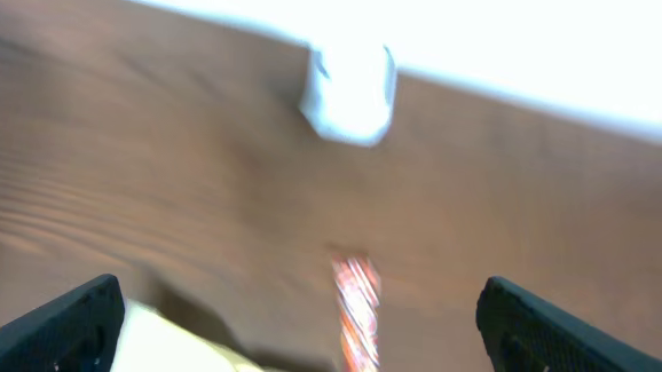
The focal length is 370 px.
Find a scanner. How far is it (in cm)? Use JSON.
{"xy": [349, 90], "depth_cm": 41.5}
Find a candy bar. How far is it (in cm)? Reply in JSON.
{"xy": [356, 315], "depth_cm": 39.0}
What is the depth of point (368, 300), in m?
0.398
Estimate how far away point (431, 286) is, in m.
0.419
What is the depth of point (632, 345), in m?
0.456
